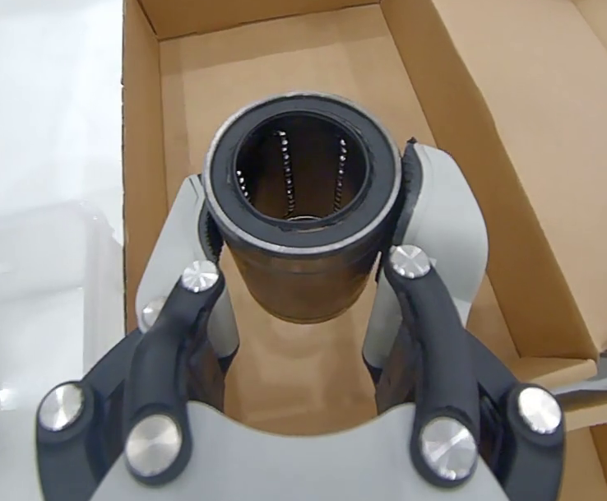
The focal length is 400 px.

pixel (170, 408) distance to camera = 7 cm
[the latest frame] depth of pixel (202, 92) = 30 cm
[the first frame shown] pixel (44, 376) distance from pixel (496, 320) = 28 cm
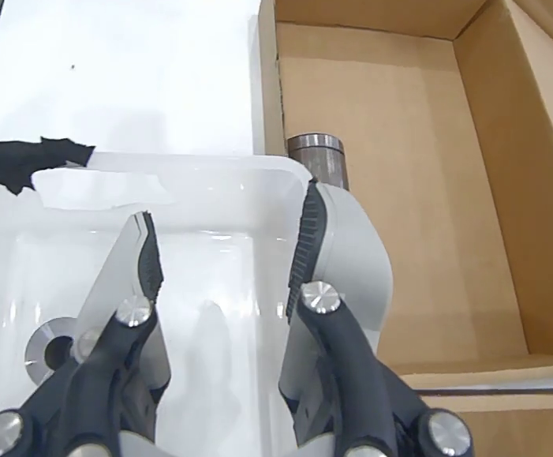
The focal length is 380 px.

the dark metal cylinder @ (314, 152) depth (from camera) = 26 cm
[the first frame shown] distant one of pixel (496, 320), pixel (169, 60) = pixel (169, 60)
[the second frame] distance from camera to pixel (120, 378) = 7 cm
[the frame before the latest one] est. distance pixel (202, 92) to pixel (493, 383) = 29 cm
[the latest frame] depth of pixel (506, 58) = 33 cm
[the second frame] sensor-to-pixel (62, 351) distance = 20 cm
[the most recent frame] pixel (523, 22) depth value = 34 cm
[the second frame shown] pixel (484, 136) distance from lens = 35 cm
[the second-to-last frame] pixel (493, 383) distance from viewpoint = 8 cm
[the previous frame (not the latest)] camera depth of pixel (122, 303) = 20 cm
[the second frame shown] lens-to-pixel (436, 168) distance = 33 cm
